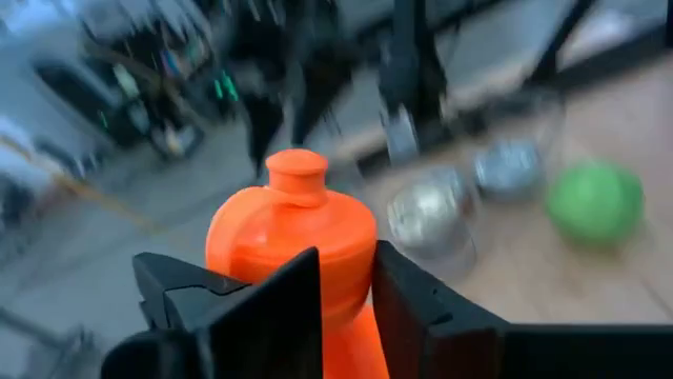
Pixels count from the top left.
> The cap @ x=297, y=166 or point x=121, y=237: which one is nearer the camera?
The cap @ x=297, y=166
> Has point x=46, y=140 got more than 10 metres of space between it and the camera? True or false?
False
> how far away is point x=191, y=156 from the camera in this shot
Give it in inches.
~161.1 inches
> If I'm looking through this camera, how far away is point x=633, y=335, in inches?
~1.4 inches
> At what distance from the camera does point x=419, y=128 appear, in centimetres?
~60.2 centimetres
